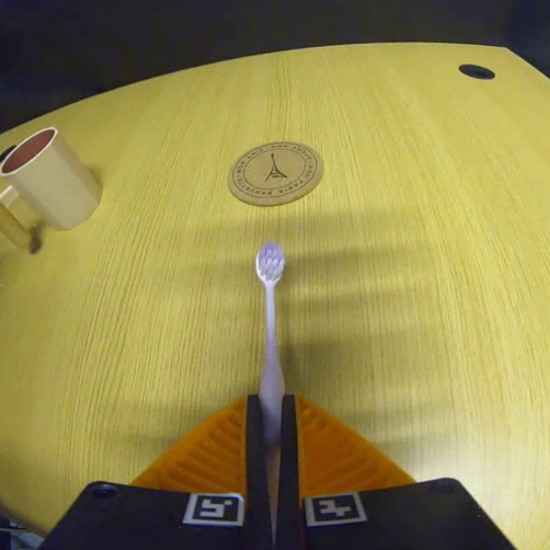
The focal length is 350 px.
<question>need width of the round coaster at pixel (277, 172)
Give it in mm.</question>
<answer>85 millimeters.</answer>
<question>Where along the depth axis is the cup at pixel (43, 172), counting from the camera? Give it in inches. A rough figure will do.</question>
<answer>11 inches.</answer>
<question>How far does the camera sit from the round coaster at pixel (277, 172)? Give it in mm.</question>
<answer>314 millimeters.</answer>
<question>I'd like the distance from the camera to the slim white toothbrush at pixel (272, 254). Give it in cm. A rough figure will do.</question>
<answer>20 centimeters.</answer>
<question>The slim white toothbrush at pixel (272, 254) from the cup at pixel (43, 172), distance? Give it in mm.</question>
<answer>241 millimeters.</answer>
